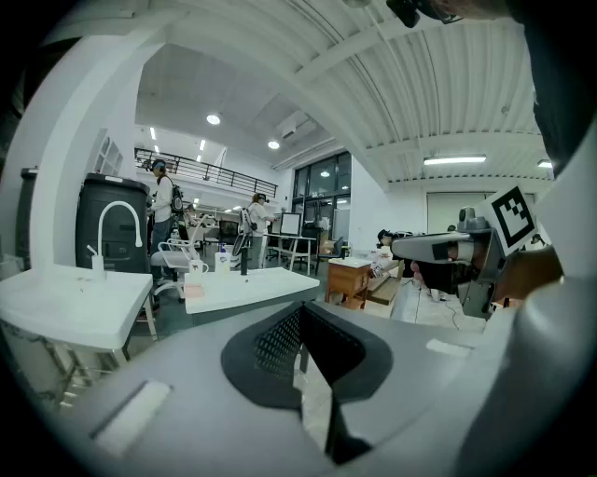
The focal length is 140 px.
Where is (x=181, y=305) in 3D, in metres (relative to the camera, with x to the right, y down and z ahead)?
(-1.132, 0.638, 1.015)

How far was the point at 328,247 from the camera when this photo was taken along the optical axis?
480.7 centimetres

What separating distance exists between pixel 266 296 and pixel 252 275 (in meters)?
0.290

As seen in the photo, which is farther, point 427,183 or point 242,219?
point 427,183

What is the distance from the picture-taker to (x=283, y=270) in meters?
1.052

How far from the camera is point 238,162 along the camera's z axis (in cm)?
589.0

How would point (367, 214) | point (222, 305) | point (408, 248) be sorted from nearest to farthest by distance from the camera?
point (408, 248) → point (222, 305) → point (367, 214)

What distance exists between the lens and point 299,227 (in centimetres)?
271.1

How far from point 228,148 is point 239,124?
1.301 metres

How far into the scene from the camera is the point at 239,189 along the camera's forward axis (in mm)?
5817

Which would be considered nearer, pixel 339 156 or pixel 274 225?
pixel 274 225

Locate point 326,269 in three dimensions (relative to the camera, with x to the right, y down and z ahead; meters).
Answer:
(0.592, 0.787, 3.361)

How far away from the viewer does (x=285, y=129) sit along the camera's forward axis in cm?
458.8

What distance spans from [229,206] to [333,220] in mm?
4539

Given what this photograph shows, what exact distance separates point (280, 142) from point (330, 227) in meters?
4.684

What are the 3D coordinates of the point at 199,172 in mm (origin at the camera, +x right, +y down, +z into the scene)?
(-4365, -2766, 4927)

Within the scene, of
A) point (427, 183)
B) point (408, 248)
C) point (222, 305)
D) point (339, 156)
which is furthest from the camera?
point (339, 156)

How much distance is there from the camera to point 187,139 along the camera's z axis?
14.217 feet

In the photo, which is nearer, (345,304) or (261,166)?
(345,304)

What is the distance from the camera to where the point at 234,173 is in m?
5.781

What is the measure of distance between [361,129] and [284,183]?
538.9cm

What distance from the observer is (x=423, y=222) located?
3095 millimetres

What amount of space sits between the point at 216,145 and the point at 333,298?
752.0 cm
